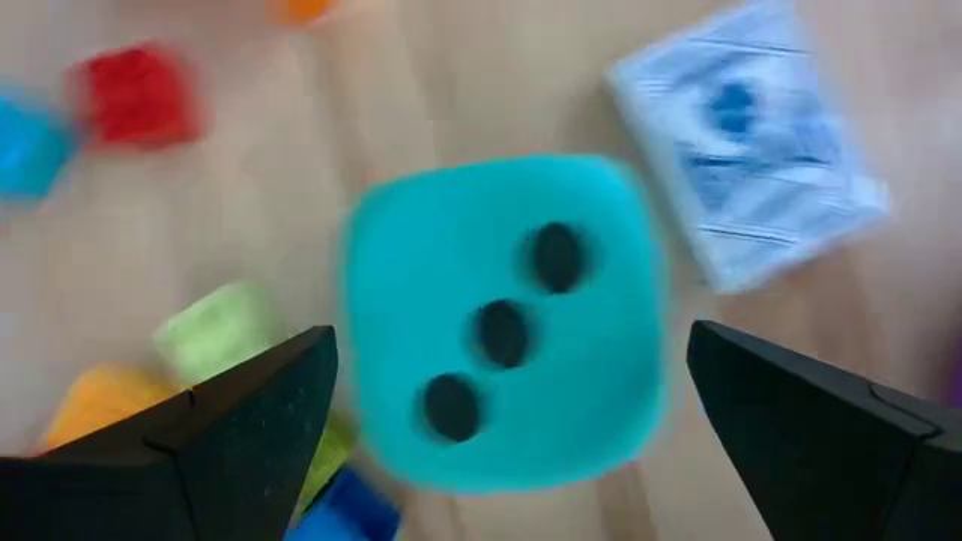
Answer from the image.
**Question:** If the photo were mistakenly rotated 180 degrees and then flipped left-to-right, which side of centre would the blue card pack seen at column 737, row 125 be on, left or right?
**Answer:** right

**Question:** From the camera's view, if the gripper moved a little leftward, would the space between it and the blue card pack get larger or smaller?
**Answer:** larger

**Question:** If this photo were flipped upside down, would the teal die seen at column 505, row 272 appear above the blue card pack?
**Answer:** yes

